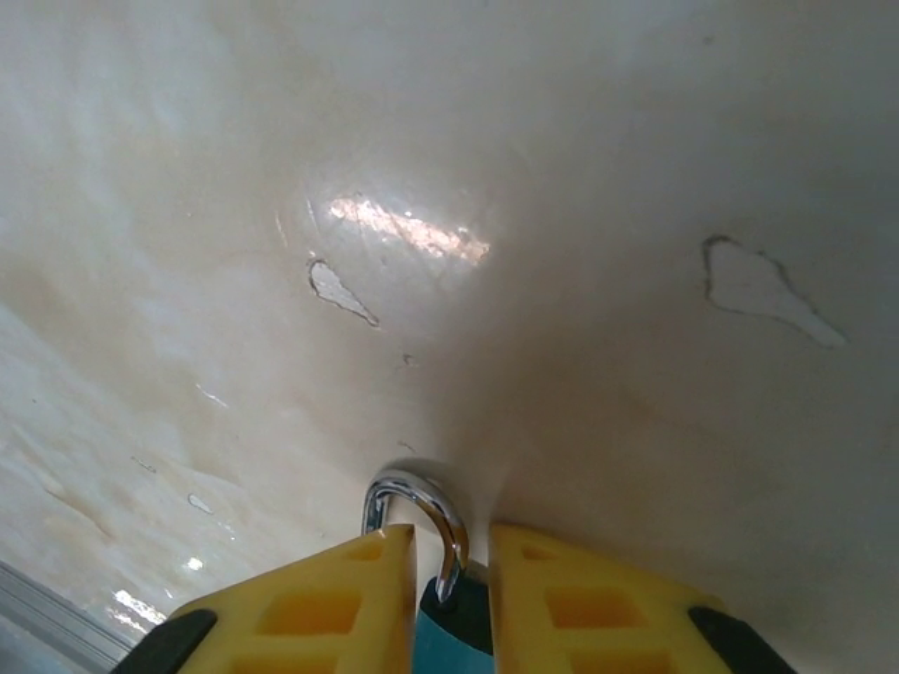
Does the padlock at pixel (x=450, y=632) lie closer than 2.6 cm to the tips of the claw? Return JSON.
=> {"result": true}
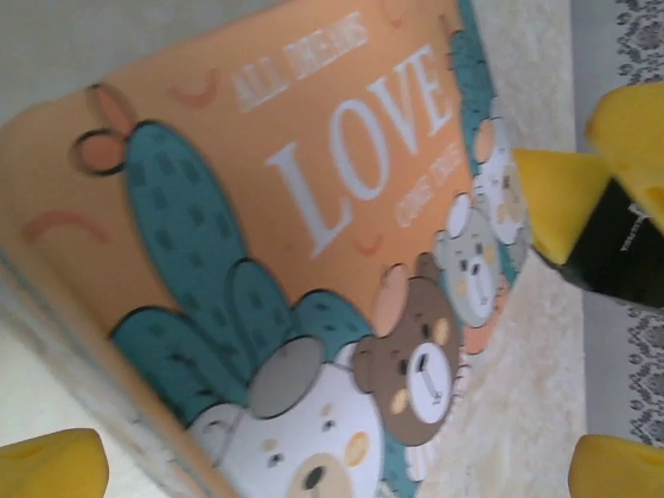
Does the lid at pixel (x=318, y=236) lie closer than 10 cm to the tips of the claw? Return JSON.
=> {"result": true}
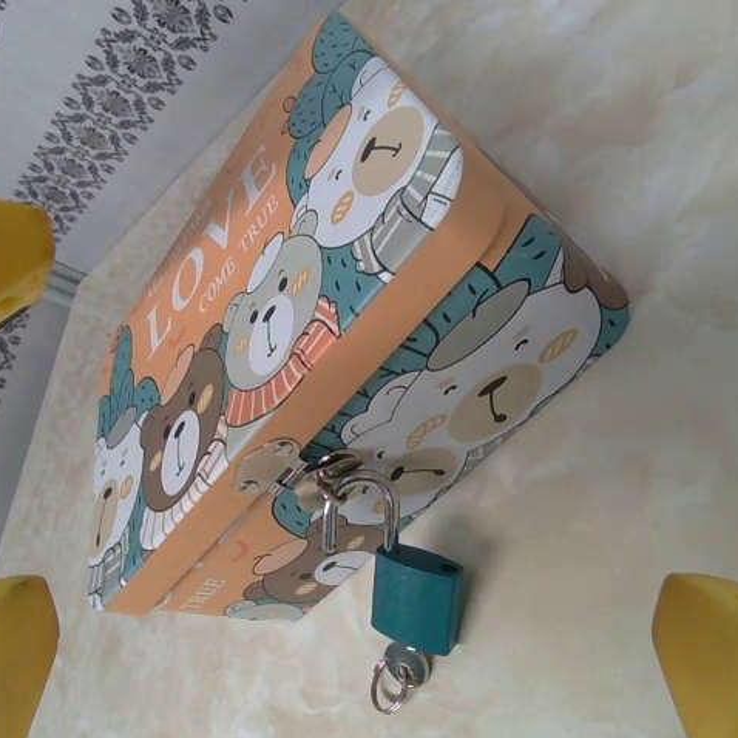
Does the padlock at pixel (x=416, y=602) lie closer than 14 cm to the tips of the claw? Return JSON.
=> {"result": true}
